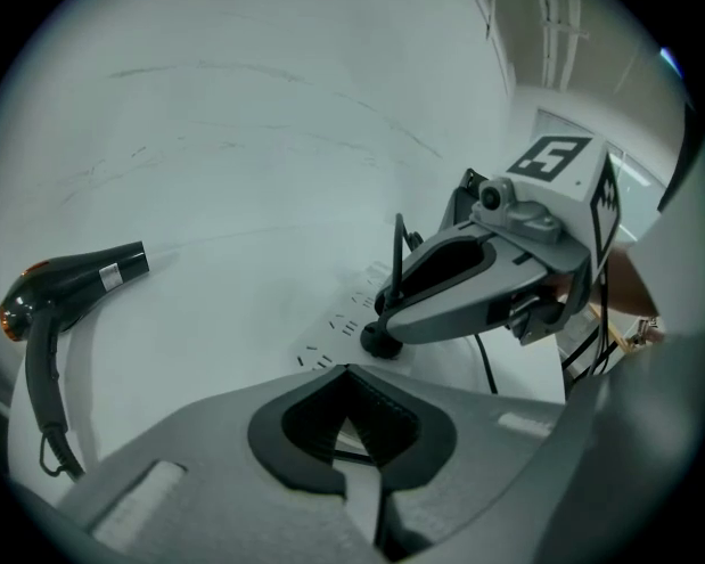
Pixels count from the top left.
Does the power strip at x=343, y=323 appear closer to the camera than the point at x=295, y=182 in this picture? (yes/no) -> yes
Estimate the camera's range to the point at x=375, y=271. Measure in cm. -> 27.1 centimetres
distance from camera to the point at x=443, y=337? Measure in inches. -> 3.7 inches
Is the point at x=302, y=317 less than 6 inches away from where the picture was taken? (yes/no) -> no
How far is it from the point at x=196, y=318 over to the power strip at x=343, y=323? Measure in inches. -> 6.1 inches
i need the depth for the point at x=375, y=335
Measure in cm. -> 12.1 centimetres
